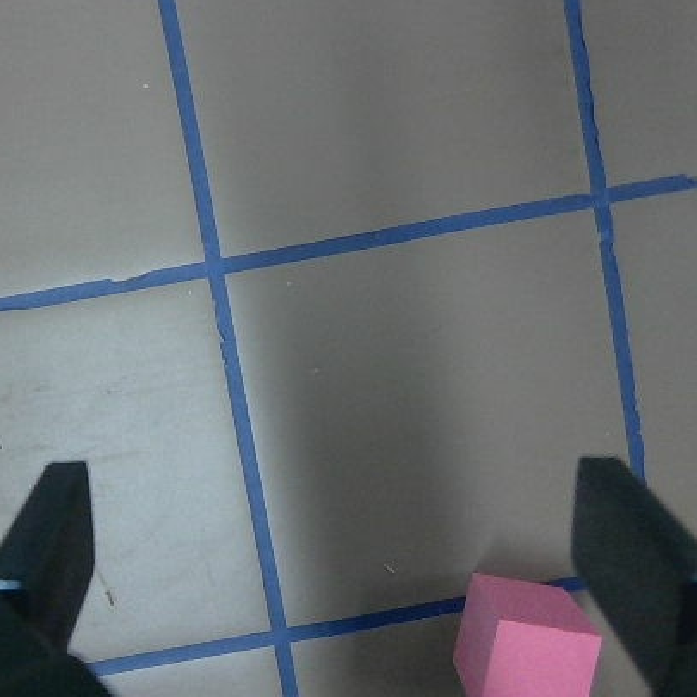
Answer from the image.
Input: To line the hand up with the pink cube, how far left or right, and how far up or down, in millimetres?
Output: Right 125 millimeters / down 220 millimeters
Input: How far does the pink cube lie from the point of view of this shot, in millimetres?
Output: Around 449 millimeters
